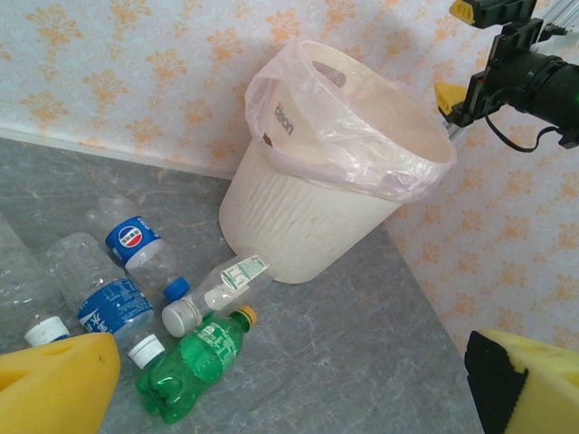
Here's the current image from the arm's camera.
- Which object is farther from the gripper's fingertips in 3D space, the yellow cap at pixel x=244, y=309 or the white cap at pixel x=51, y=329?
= yellow cap
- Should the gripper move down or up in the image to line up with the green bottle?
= down
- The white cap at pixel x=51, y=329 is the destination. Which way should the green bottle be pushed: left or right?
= left
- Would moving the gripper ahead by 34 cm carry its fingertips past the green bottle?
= Yes.
